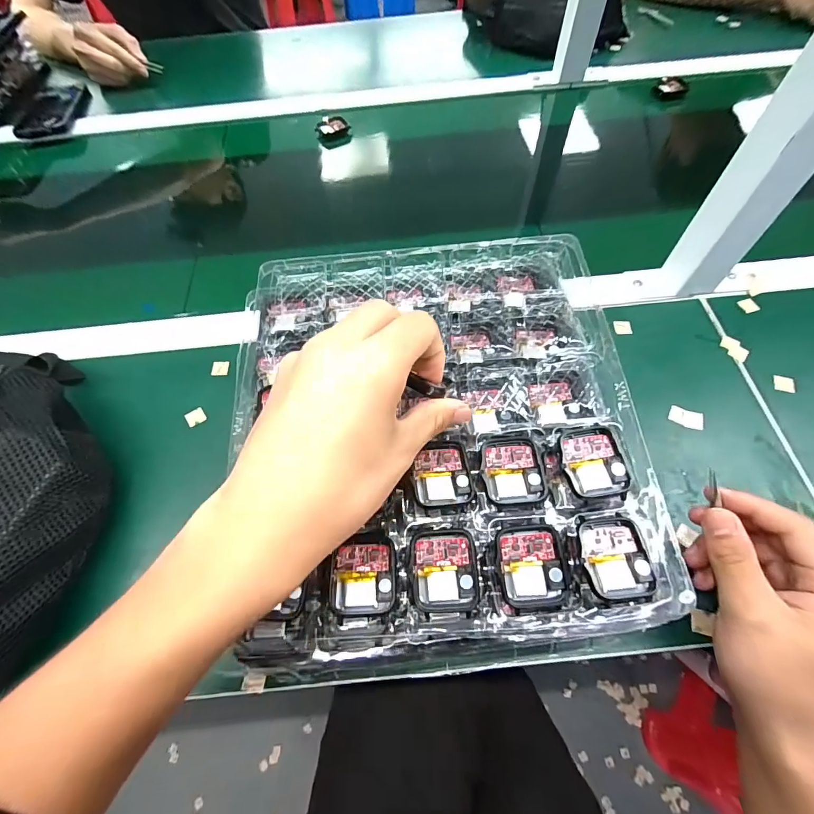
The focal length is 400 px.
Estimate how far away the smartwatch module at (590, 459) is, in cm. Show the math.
Edges: (562, 465), (625, 466)
Physical size ≈ 4.0 cm
Apparent size = √((625 - 562)² + (466 - 465)²) = 63 px
Depth = focal length · physical size / apparent size = 400 · 4.0 / 63 = 25.4 cm
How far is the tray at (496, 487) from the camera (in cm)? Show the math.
Edges: (230, 452), (648, 452)
Physical size ≈ 29.4 cm
Apparent size = 648 - 230 = 418 px
Depth = focal length · physical size / apparent size = 400 · 29.4 / 418 = 28.1 cm
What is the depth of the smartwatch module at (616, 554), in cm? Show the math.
Edges: (615, 518), (615, 601)
Physical size ≈ 4.8 cm
Apparent size = 601 - 518 = 83 px
Depth = focal length · physical size / apparent size = 400 · 4.8 / 83 = 23.1 cm
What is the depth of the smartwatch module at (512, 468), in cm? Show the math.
Edges: (512, 439), (512, 505)
Physical size ≈ 4.1 cm
Apparent size = 505 - 439 = 66 px
Depth = focal length · physical size / apparent size = 400 · 4.1 / 66 = 24.8 cm
